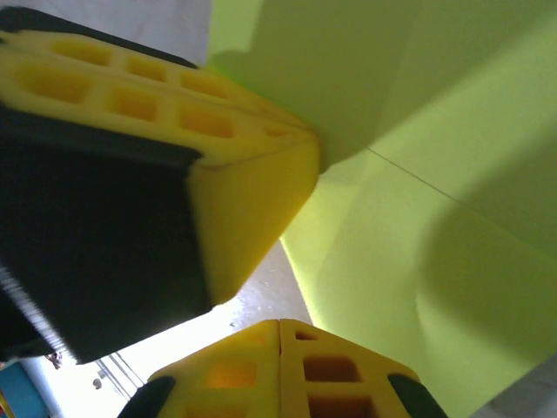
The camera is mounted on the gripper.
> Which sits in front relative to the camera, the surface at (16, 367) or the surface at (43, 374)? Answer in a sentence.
Of the surface at (43, 374) and the surface at (16, 367), the one nearer the lens is the surface at (43, 374).
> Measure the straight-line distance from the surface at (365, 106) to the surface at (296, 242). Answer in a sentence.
A straight line from the surface at (365, 106) to the surface at (296, 242) would be 4.3 cm long.
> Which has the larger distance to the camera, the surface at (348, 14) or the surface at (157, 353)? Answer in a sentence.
Of the pair the surface at (348, 14) and the surface at (157, 353), the one farther out is the surface at (157, 353).
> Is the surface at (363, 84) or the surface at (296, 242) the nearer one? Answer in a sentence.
Of the surface at (363, 84) and the surface at (296, 242), the one in front from the camera's view is the surface at (363, 84).
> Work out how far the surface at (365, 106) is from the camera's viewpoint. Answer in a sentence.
The camera sees the surface at (365, 106) at a depth of 7.2 cm.
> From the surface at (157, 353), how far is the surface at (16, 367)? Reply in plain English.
Straight-line distance, the surface at (157, 353) to the surface at (16, 367): 68.2 cm.
